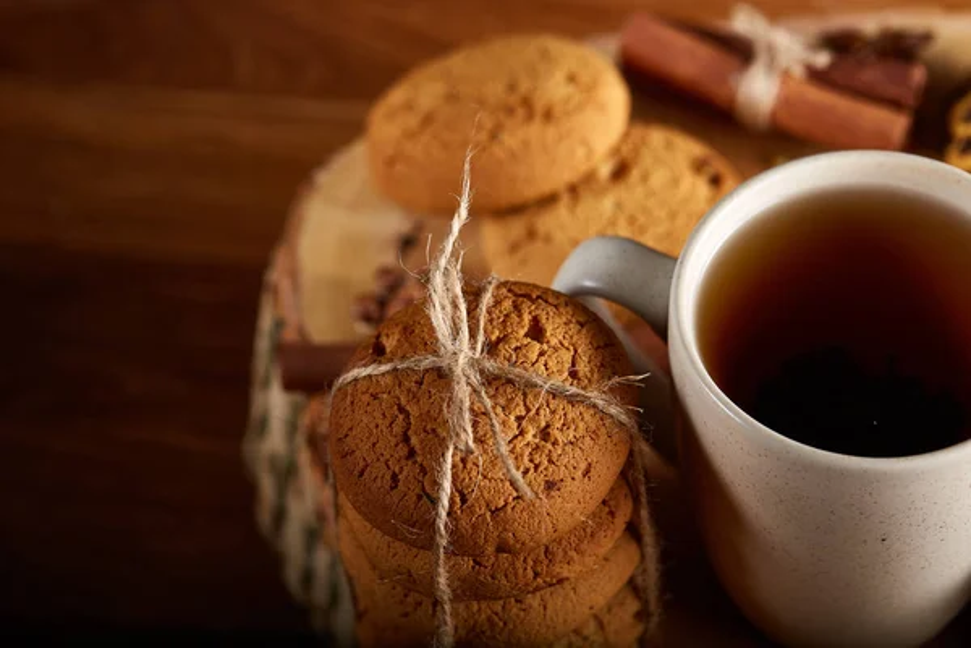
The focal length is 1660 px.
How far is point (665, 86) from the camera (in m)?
0.483
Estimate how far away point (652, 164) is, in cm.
43.6
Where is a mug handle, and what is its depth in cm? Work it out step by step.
Position in the image: (636, 295)
Endpoints: (602, 237), (674, 457)
Size in the image = sqrt((674 - 602)^2 + (457 - 237)^2) = 231 px
True size: about 4.9 cm
Distance = focal length * true size / size in the image = 1660 * 4.9 / 231 = 35.2 cm
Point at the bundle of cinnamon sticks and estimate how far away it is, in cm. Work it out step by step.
Position in the image: (808, 101)
Endpoints: (623, 49), (918, 101)
Size in the image = sqrt((918 - 623)^2 + (101 - 49)^2) = 300 px
True size: about 8.4 cm
Distance = focal length * true size / size in the image = 1660 * 8.4 / 300 = 46.5 cm
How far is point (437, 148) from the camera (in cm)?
42.8
